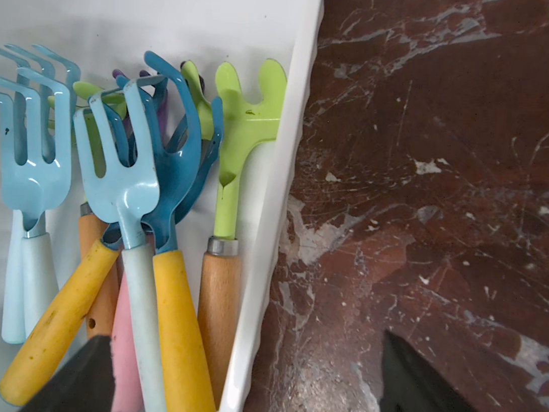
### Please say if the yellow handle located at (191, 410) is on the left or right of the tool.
Confirmed: left.

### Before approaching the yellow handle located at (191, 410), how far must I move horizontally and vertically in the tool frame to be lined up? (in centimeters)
The gripper should go 2.6 cm left and 8.9 cm down.

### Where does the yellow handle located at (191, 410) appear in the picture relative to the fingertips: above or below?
In the picture, the yellow handle located at (191, 410) is below the fingertips.

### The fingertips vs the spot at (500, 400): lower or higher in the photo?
The fingertips are higher in the photo.

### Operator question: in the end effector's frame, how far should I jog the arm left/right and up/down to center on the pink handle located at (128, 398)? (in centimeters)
The alignment correction needed for the pink handle located at (128, 398) in the gripper's own frame is 7.1 cm left and 12.7 cm down.

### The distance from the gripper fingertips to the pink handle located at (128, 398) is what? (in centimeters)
Approximately 15.7 cm.

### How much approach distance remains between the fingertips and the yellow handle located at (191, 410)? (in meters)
About 0.033 m.

